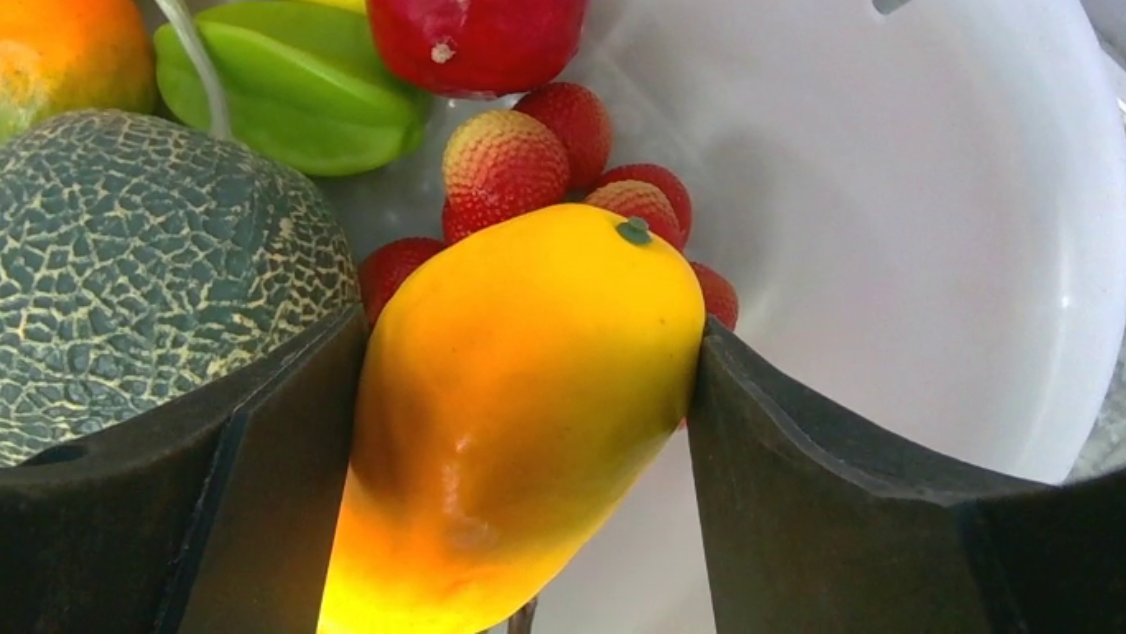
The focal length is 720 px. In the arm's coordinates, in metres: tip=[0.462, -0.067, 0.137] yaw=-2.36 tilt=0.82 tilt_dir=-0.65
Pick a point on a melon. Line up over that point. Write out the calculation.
Melon: at (129, 256)
Spot straight below the gripper: (523, 325)
Error right in the image ~ -0.097 m
Error up in the image ~ 0.013 m
Image right, in the arm's axes = (cos(yaw), sin(yaw)) = (cos(-2.36), sin(-2.36)) = (-0.710, -0.704)
Image up, in the arm's axes = (-sin(yaw), cos(yaw)) = (0.704, -0.710)
Move = error right * image right + error up * image up = -0.097 * (-0.710, -0.704) + 0.013 * (0.704, -0.710) = (0.078, 0.059) m
New position = tip + move = (0.462, -0.067) + (0.078, 0.059) = (0.540, -0.008) m
Distance to move = sqrt(0.078**2 + 0.059**2) = 0.098 m
Lined up to begin with (within 0.02 m)? 0.098 >= 0.02, so no
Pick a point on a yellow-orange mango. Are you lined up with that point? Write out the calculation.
Yellow-orange mango: at (46, 53)
Spot straight below the gripper: (523, 325)
Error right in the image ~ -0.159 m
Error up in the image ~ 0.071 m
Image right, in the arm's axes = (cos(yaw), sin(yaw)) = (cos(-2.36), sin(-2.36)) = (-0.710, -0.704)
Image up, in the arm's axes = (-sin(yaw), cos(yaw)) = (0.704, -0.710)
Move = error right * image right + error up * image up = -0.159 * (-0.710, -0.704) + 0.071 * (0.704, -0.710) = (0.163, 0.062) m
New position = tip + move = (0.462, -0.067) + (0.163, 0.062) = (0.625, -0.005) m
Distance to move = sqrt(0.163**2 + 0.062**2) = 0.174 m
Lined up (within 0.02 m)? 0.174 >= 0.02, so no
